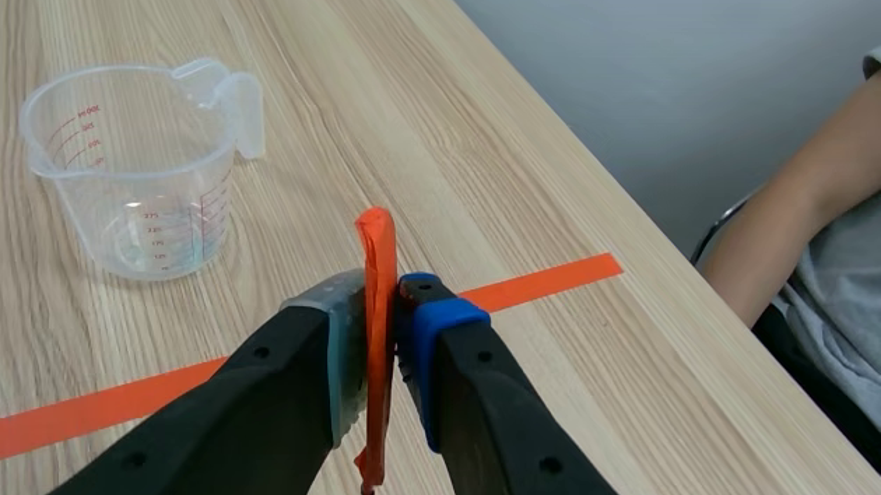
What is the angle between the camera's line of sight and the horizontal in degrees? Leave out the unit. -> 46
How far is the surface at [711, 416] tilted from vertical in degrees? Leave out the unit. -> 90
